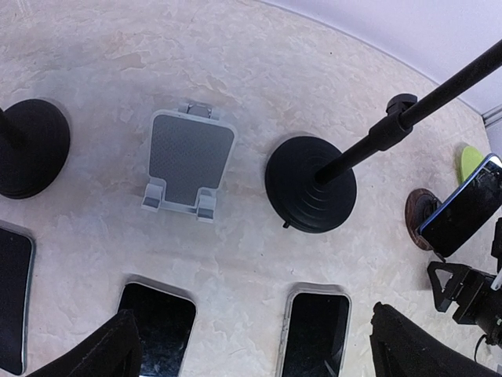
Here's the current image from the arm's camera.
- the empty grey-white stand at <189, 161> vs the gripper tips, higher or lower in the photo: higher
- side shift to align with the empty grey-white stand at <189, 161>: 4.9 cm to the left
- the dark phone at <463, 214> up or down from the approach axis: down
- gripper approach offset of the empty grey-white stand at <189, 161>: 13.8 cm
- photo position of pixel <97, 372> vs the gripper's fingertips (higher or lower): lower
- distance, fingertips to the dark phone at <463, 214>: 31.3 cm
